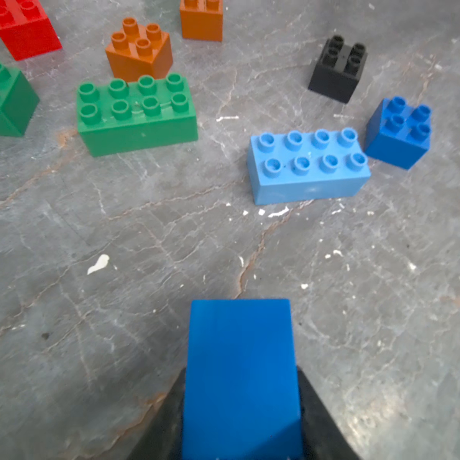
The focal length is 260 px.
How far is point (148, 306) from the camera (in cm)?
12.2
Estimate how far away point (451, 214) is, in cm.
16.1
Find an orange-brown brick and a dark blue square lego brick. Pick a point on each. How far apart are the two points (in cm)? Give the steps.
Orange-brown brick: at (138, 50), depth ≈ 16.0 cm
Dark blue square lego brick: at (399, 125), depth ≈ 15.3 cm
Offset in the image plane ≈ 16.5 cm
Depth offset = 16.0 − 15.3 = 0.7 cm
Total distance = √(offset in the image plane² + depth offset²) = √(16.5² + 0.7²) = 16.5 cm
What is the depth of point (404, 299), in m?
0.135
